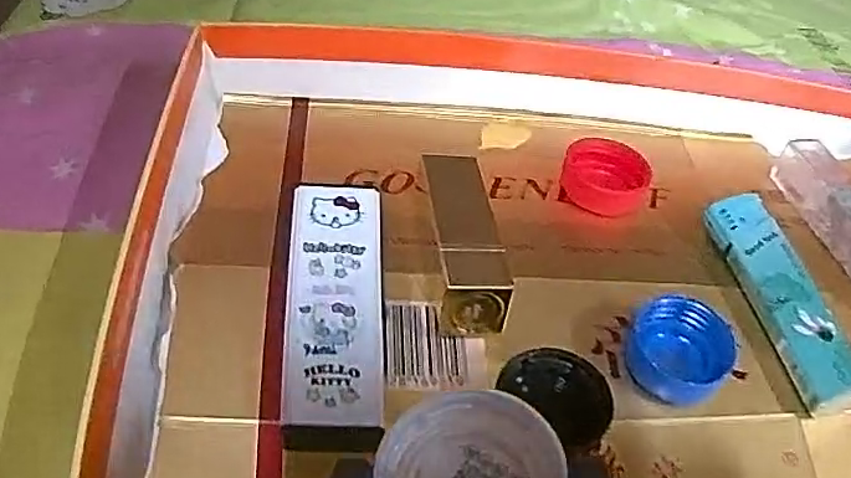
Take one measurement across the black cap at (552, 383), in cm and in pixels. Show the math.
Real size: about 3.0 cm
Edges: (520, 353), (605, 432)
Apparent size = sqrt((605 - 520)^2 + (432 - 353)^2) = 116 px
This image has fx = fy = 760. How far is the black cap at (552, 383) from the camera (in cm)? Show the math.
Depth = focal length * real size / apparent size = 760 * 3.0 / 116 = 19.7 cm
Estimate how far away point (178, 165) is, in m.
0.219
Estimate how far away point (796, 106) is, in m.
0.289
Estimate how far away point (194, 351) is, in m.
0.191
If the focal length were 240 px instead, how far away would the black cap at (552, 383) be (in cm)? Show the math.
Depth = focal length * real size / apparent size = 240 * 3.0 / 116 = 6.2 cm
